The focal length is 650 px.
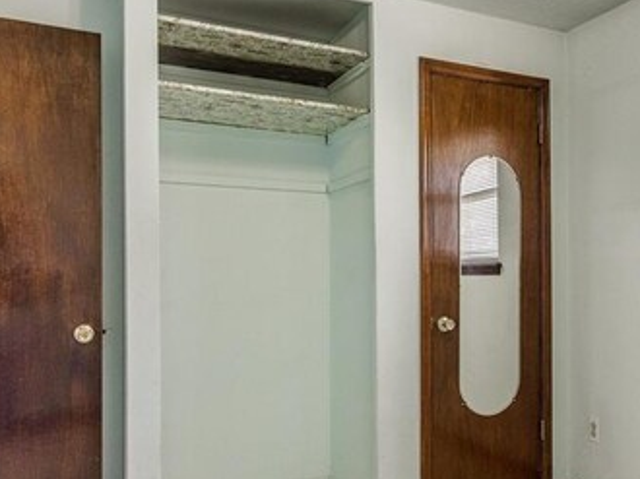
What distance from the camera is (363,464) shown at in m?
3.16

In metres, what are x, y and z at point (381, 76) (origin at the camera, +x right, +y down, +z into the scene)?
(0.29, -0.74, 3.07)

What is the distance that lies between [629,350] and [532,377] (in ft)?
1.71

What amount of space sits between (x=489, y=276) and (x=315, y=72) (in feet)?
4.49

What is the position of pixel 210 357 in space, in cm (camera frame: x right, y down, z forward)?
(-55, 62, 339)

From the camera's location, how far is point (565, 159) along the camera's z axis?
3.42m

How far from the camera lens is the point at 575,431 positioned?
3285mm

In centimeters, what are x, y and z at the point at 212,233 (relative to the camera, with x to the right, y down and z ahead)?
(-53, -2, 343)

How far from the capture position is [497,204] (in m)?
3.26

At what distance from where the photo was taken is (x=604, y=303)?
123 inches

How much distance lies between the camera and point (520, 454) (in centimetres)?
319

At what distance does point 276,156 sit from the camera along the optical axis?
357 centimetres

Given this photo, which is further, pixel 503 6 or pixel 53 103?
pixel 503 6

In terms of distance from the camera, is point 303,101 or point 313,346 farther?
point 313,346

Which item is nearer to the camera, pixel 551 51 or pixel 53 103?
pixel 53 103

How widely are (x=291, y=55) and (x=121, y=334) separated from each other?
1471 mm

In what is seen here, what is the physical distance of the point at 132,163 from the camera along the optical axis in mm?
2677

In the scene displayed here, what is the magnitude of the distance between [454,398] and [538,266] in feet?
2.72

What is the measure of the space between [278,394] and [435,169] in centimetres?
147

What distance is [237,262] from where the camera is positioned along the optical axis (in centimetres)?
347

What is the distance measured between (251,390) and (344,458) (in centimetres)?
61
